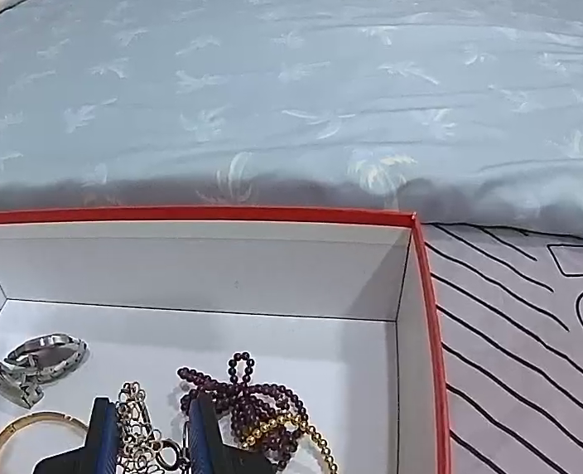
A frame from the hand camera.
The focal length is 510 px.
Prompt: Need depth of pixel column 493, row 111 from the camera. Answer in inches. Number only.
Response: 14.0

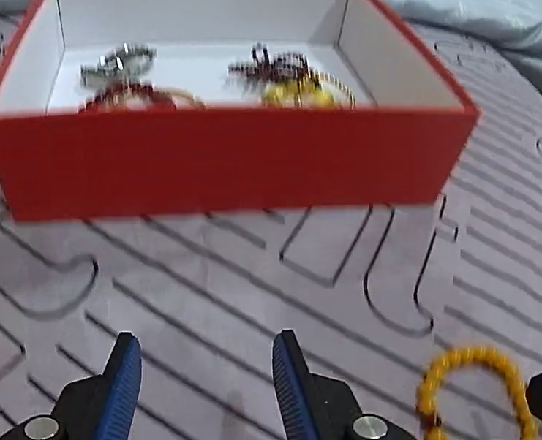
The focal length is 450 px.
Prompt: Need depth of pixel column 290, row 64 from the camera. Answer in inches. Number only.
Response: 11.7

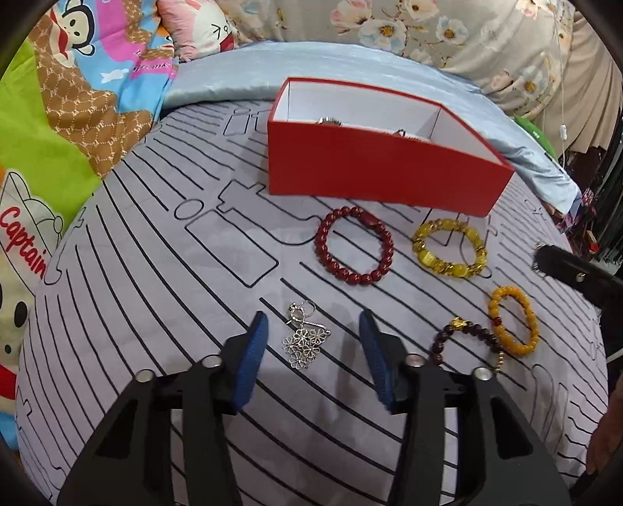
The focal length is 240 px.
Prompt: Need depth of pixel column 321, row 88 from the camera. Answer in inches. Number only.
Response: 10.4

